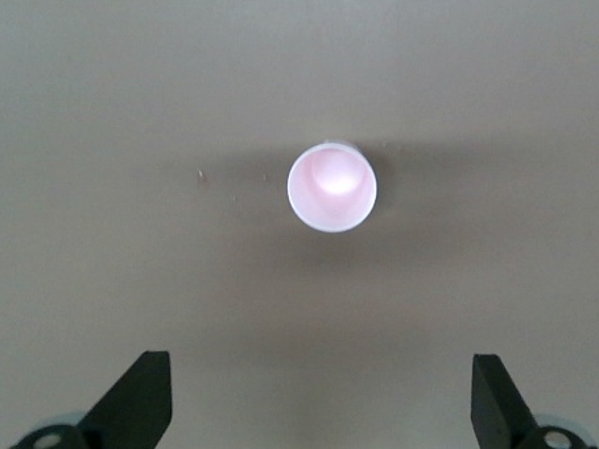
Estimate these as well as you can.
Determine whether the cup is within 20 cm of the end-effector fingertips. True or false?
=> False.
